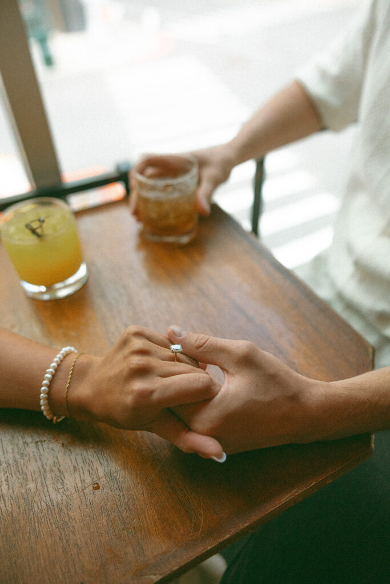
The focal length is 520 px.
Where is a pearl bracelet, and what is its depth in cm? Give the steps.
Location: (47, 384)
Edge pixels: (45, 417), (64, 347)
Size in the image = sqrt((64 - 45)^2 + (417 - 347)^2) = 73 px
Physical size ≈ 5.8 cm
Distance from the camera = focal length * physical size / size in the image = 520 * 5.8 / 73 = 41.3 cm
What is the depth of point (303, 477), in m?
0.377
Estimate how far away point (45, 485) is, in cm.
37.4
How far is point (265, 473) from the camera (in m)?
0.380
